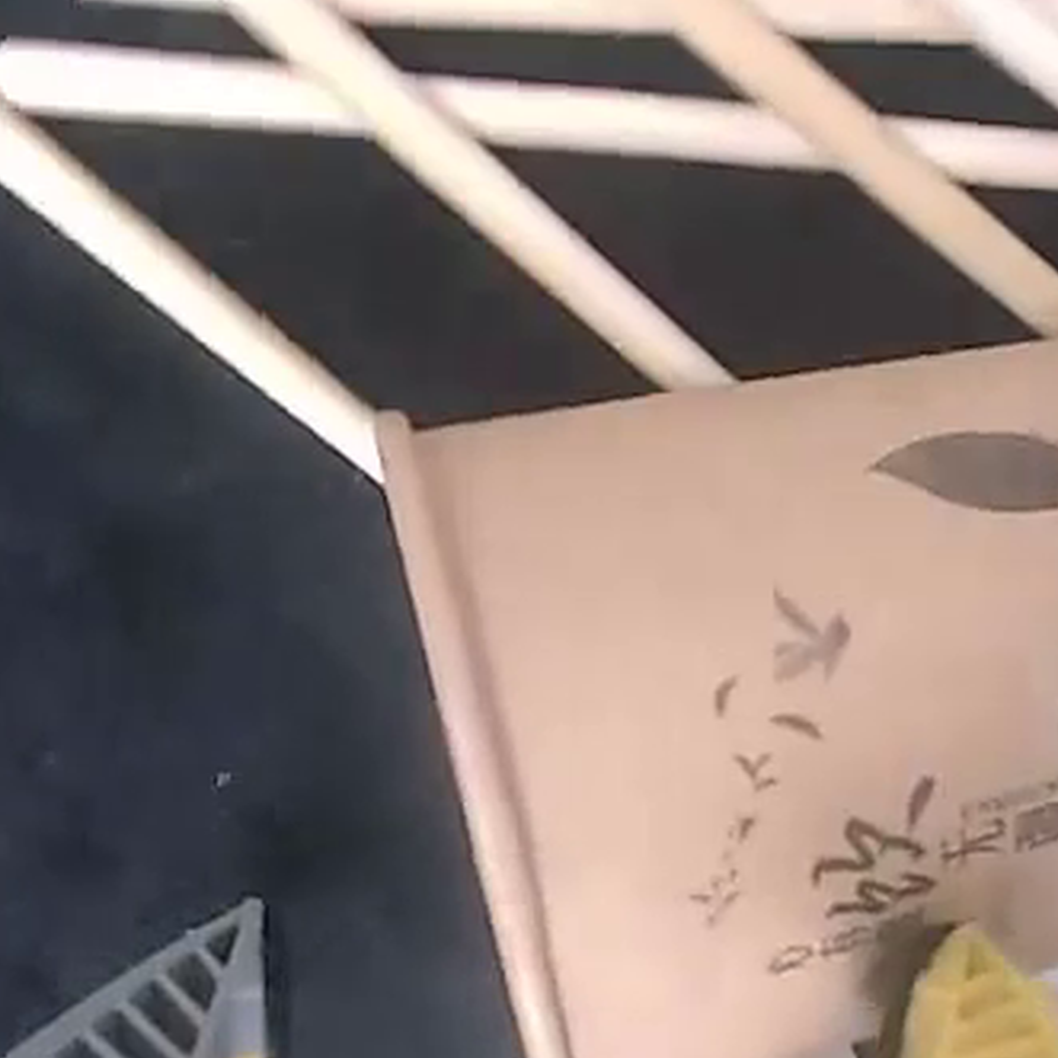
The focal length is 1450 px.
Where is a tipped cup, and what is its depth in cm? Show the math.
Location: (912, 656)
Edges: (907, 361), (1055, 960)
Span in the image = √((1055 - 907)² + (960 - 361)²) = 617 px
True span ≈ 6.4 cm
Distance from the camera = focal length · true span / span in the image = 1450 · 6.4 / 617 = 15.0 cm
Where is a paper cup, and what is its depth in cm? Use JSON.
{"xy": [947, 723], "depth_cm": 14.4}
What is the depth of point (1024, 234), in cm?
15.8
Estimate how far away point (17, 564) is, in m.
0.168
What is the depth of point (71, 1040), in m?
0.109
